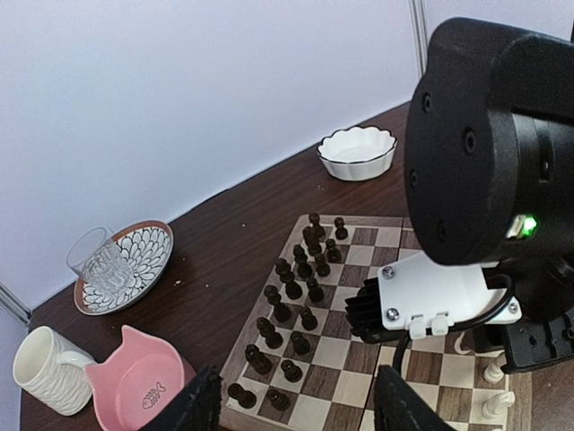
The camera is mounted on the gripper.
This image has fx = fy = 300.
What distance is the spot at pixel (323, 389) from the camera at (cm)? 23.5 centimetres.
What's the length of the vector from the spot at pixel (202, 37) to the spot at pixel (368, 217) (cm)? 42.7 centimetres.
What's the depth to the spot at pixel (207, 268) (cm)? 42.8 centimetres.
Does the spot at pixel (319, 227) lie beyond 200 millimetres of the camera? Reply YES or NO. YES.
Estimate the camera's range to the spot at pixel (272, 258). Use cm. 41.1 centimetres.
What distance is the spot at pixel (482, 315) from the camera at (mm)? 128 millimetres.
